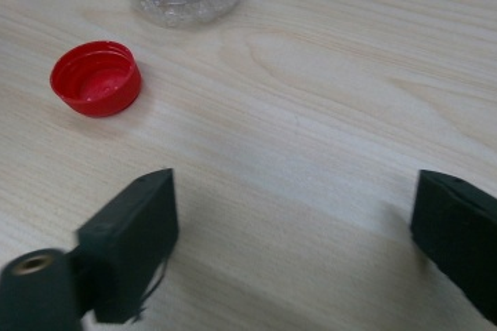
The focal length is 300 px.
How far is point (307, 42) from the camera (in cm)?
14.2
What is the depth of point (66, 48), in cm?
14.1
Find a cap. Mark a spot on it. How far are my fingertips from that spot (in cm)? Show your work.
Where the fingertips would meet: at (291, 182), depth ≈ 11.2 cm
Cap: at (97, 77), depth ≈ 12.9 cm
Ahead = object depth − fingertip depth = 12.9 − 11.2 = 1.7 cm
Right of the fingertips ≈ -8.3 cm
Down from the fingertips ≈ -4.4 cm
Distance = √(ahead² + right² + down²) = √(1.7² + (-8.3)² + (-4.4)²) = 9.5 cm
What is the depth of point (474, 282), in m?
0.066
